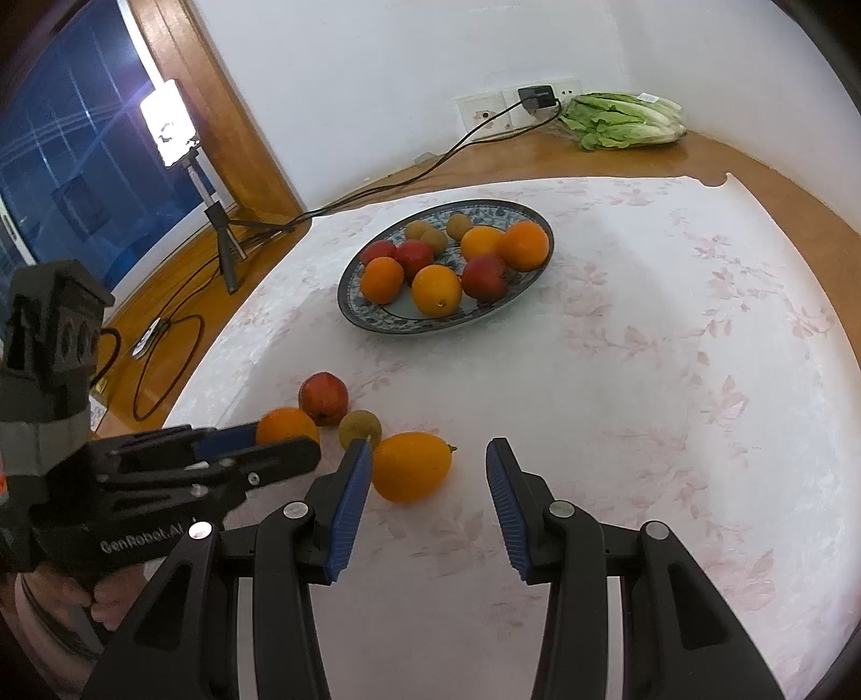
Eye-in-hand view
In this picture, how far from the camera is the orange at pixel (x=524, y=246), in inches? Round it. Its depth is about 8 inches.
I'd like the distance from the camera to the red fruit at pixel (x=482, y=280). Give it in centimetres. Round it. The red fruit at pixel (x=482, y=280) sits about 20 centimetres away.
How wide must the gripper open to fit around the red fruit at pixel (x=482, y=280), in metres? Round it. The red fruit at pixel (x=482, y=280): about 0.03 metres.
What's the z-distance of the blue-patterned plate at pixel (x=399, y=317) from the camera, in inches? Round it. 9 inches from the camera.
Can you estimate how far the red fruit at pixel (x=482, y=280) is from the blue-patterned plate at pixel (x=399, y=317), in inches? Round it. It's about 3 inches.
